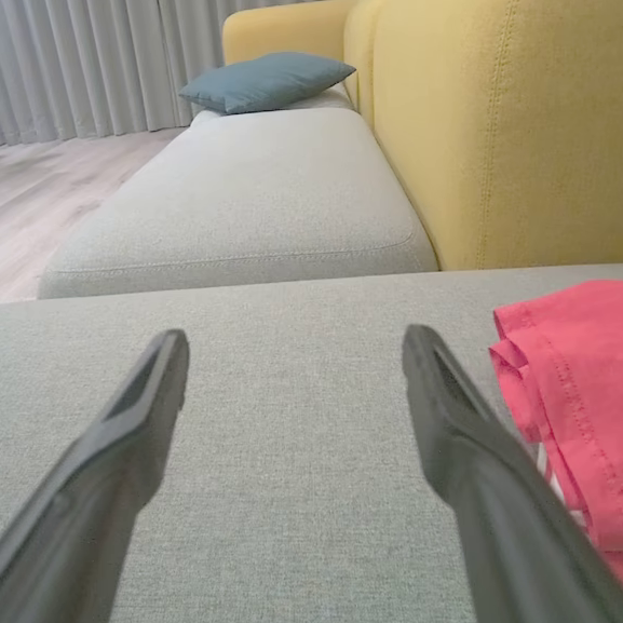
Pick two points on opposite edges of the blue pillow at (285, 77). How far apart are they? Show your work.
Actual size ≈ 51.1 cm
Endpoints: (196, 103), (340, 62)
Size in pixels = √((340 − 196)² + (103 − 62)²) = 150 px
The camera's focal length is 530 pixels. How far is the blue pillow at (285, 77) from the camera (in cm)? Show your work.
Depth = focal length × actual size ÷ size in pixels = 530 × 51.1 ÷ 150 = 180.6 cm
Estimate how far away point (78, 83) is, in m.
3.674
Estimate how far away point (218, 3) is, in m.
3.431
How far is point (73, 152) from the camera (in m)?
3.348
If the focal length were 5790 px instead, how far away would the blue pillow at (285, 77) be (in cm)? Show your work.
Depth = focal length × actual size ÷ size in pixels = 5790 × 51.1 ÷ 150 = 1972.5 cm
